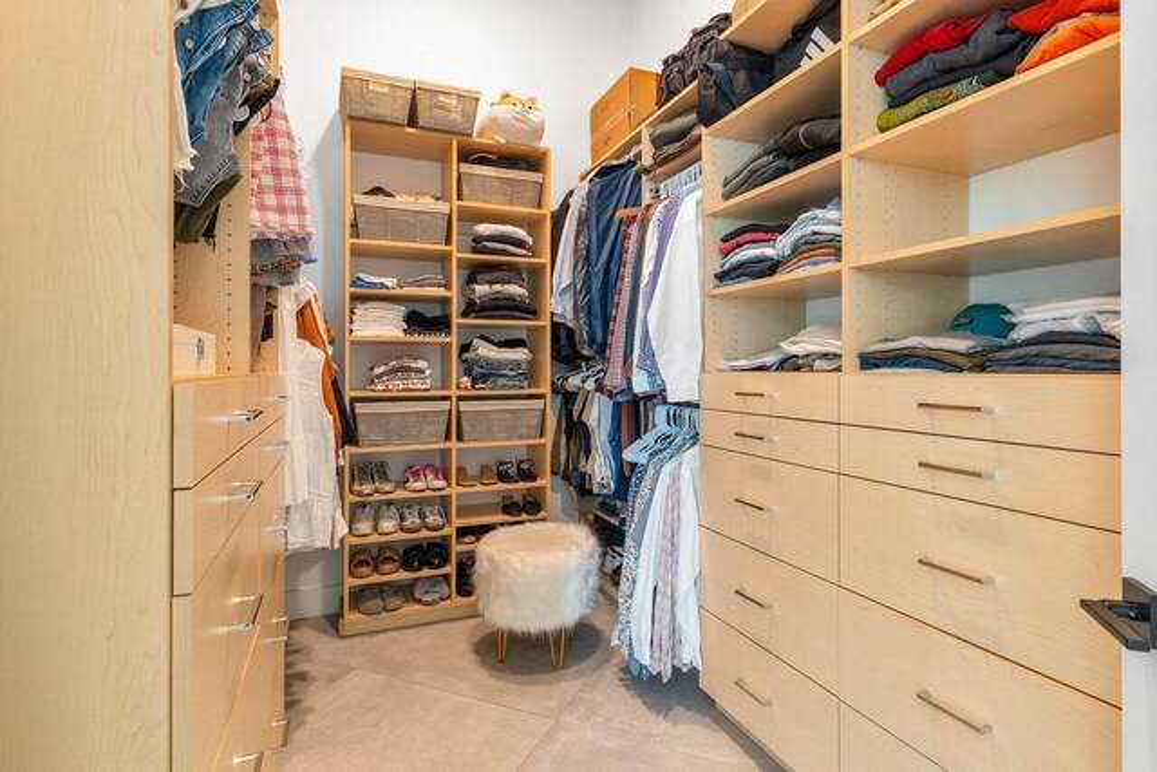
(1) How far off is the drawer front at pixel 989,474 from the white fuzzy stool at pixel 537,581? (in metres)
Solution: 1.32
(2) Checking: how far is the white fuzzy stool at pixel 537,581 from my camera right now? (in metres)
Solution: 2.16
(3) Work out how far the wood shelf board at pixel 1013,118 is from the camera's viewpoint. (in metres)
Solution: 1.38
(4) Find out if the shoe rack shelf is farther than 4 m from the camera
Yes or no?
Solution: no
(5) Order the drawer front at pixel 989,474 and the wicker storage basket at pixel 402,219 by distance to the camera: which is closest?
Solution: drawer front
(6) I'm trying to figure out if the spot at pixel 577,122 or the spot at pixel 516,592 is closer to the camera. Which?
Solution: spot at pixel 516,592
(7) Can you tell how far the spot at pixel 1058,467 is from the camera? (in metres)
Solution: 1.17
